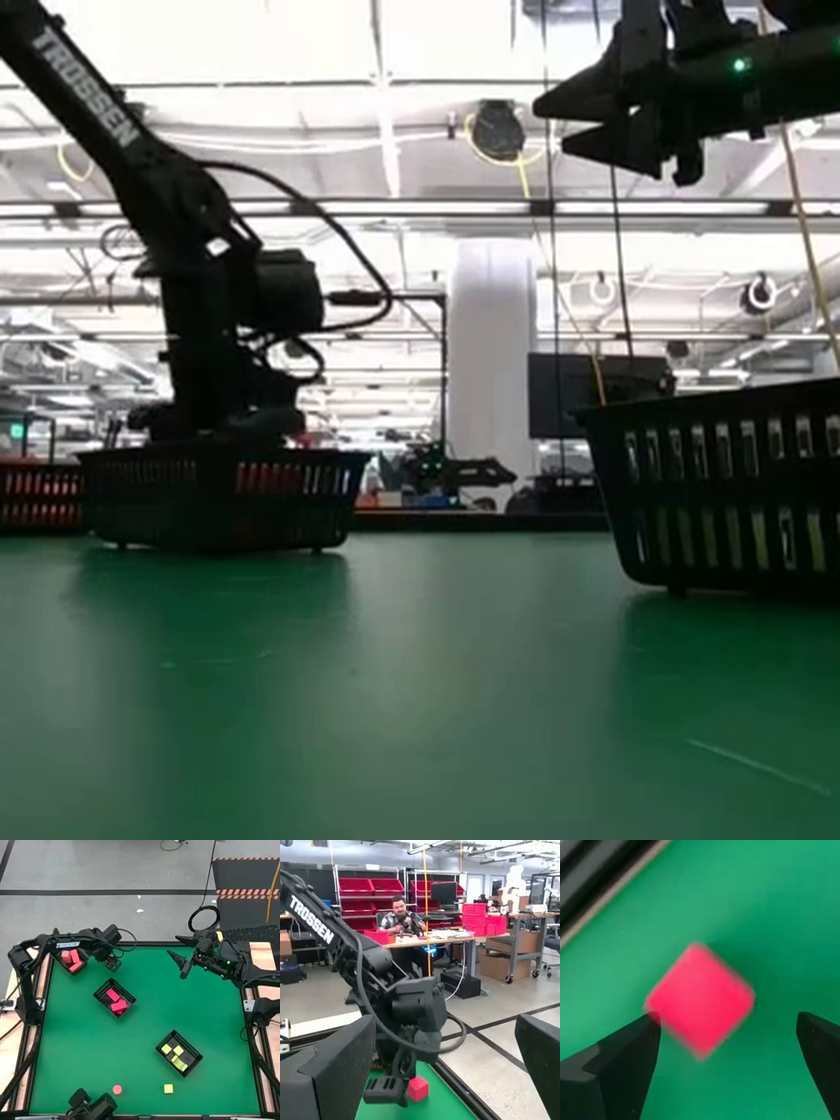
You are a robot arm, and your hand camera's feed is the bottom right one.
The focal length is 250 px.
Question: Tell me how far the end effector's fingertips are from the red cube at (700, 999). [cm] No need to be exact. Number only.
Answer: 2

